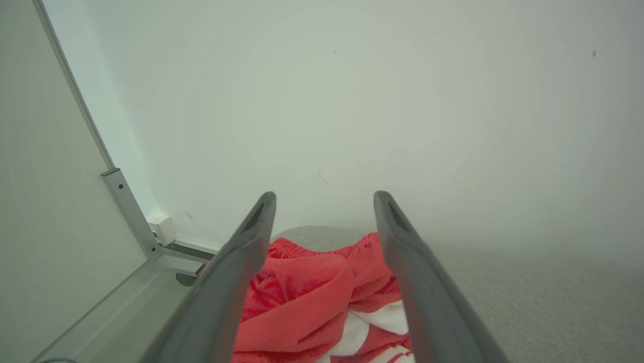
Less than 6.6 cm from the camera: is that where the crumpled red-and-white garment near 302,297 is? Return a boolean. False
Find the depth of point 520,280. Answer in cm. Around 29.5 cm.
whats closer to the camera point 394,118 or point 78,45 Point 394,118 is closest.
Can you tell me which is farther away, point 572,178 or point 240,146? It would be point 240,146.
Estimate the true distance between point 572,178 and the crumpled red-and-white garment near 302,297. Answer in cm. Around 46.2 cm, point to point.
